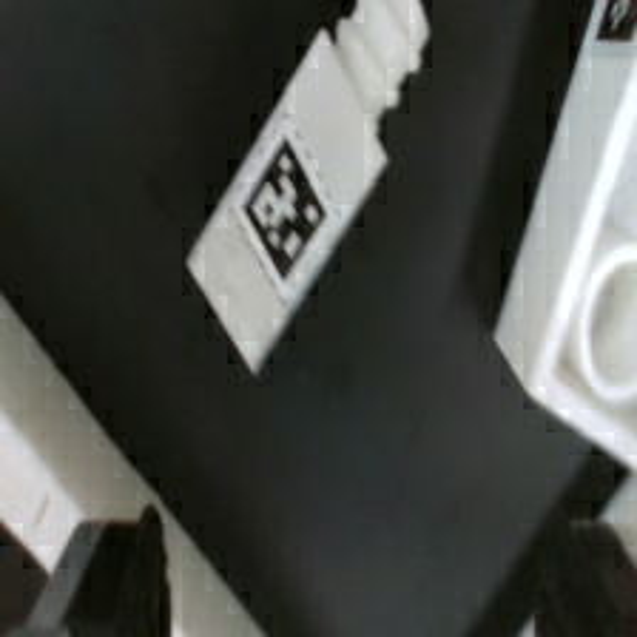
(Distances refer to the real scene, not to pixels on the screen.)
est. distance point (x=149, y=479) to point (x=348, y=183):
12 centimeters.
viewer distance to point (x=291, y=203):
15 centimeters.
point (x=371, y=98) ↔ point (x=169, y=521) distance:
13 centimeters.
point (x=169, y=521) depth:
19 centimeters.
